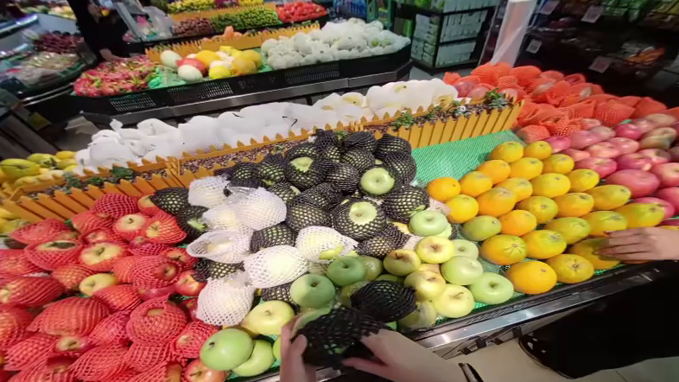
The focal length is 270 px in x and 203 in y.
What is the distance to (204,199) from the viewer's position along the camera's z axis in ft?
2.006

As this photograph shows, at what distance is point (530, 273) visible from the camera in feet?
1.548

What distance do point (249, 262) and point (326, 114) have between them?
755mm

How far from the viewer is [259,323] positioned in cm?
41.1

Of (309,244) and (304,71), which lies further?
(304,71)

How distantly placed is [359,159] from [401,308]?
460 mm

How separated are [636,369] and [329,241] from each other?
1.810 meters

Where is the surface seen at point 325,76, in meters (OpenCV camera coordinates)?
(-0.105, -1.167, 2.555)

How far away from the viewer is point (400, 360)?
0.824 feet

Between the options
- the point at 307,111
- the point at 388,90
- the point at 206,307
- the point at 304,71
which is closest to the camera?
the point at 206,307

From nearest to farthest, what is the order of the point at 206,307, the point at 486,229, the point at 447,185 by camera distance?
the point at 206,307
the point at 486,229
the point at 447,185

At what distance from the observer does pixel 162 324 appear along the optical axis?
1.332ft

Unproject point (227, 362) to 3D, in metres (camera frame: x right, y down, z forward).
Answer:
(-0.174, 0.344, 0.353)

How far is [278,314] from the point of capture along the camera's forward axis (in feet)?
1.375

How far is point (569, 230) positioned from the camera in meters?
0.544

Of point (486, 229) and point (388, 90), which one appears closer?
point (486, 229)

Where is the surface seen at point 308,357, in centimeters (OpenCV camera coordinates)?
(-3.7, 25.6, 27.0)

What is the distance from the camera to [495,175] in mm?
714

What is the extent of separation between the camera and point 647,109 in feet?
3.458

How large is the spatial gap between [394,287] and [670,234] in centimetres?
46.7

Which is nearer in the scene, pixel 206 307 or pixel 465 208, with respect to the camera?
pixel 206 307

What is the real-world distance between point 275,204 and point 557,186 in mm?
670

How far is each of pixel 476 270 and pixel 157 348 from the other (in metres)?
0.593
